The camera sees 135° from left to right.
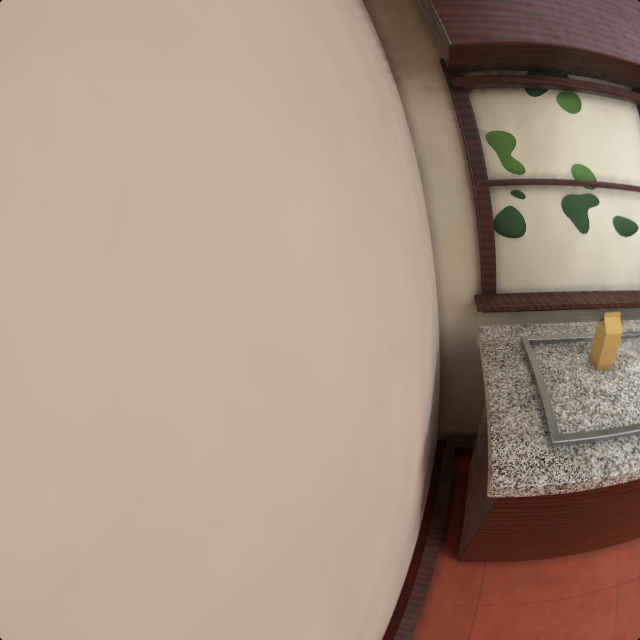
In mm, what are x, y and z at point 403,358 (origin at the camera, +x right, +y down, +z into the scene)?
(102, 47, 318)

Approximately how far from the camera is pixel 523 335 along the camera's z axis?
2.582 feet

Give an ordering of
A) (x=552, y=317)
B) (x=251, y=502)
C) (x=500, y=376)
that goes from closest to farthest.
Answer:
(x=251, y=502) → (x=500, y=376) → (x=552, y=317)

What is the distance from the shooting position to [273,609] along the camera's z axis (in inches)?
2.95

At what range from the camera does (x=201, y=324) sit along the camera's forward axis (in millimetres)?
67

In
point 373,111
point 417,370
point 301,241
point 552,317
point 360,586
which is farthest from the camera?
point 552,317

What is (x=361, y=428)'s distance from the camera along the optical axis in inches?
6.95

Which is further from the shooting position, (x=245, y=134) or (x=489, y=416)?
(x=489, y=416)

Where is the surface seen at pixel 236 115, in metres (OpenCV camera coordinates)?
(-0.030, -0.072, 0.074)

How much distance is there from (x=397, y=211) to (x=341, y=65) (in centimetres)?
20.2

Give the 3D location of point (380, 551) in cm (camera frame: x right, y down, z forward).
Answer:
(7.9, 30.2, 25.9)

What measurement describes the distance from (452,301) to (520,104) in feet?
2.98

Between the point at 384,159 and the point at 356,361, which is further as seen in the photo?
the point at 384,159

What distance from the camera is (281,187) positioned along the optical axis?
0.10 m

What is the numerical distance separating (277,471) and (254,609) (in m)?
0.07

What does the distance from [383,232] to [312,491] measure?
22.6 centimetres

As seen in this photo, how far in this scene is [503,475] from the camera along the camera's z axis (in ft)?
1.34

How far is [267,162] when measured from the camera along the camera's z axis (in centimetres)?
9.1

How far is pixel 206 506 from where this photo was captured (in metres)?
0.06

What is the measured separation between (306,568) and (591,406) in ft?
2.58

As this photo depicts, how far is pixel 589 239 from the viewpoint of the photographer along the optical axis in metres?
0.69

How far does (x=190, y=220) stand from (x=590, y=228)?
133.9cm

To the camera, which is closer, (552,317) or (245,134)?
(245,134)
